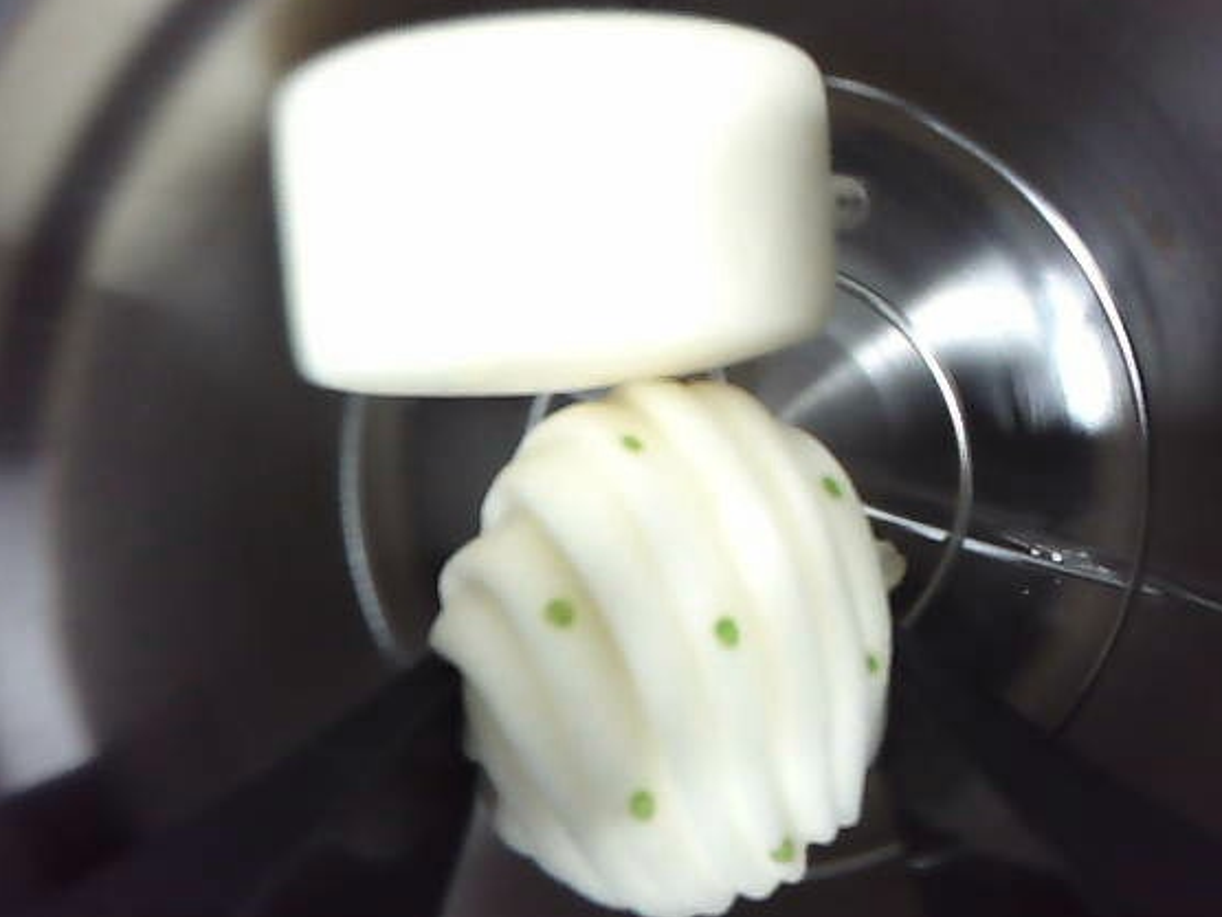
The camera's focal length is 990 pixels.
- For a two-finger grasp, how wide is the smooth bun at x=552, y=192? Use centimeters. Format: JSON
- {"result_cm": 3.6}
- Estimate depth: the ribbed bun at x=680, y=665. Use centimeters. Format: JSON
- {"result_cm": 9.3}
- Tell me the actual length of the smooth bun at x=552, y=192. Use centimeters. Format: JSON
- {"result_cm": 6.0}
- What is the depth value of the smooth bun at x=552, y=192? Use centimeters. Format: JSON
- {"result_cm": 9.3}
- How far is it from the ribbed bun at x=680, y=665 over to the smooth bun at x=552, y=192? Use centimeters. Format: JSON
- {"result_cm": 4.6}
